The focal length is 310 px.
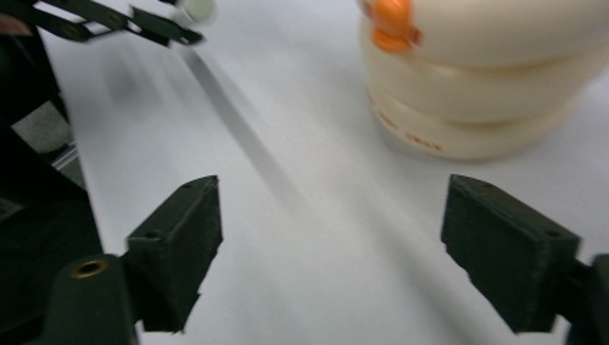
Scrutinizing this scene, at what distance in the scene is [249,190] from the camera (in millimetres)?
190

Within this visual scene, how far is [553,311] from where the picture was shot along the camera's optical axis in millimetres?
66

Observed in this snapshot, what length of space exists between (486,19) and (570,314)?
74 millimetres

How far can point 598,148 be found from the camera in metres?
0.149

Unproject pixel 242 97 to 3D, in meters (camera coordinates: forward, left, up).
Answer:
(0.226, 0.045, 0.054)

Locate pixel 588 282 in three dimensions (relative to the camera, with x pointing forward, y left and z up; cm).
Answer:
(6.0, -5.5, -2.1)

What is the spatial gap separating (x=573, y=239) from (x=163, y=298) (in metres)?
0.085

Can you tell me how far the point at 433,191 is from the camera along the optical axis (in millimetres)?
160

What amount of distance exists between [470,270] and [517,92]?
6.9cm

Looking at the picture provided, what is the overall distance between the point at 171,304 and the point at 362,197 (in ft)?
0.392

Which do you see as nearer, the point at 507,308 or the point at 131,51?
the point at 507,308

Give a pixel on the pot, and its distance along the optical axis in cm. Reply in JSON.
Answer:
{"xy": [487, 86], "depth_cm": 11.2}

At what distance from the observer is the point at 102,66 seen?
29.3 centimetres

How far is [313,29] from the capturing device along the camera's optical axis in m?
0.236

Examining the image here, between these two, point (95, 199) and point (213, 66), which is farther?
point (213, 66)

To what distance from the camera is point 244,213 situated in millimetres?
184

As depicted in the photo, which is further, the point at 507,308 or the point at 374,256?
the point at 374,256

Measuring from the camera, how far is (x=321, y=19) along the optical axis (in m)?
0.239
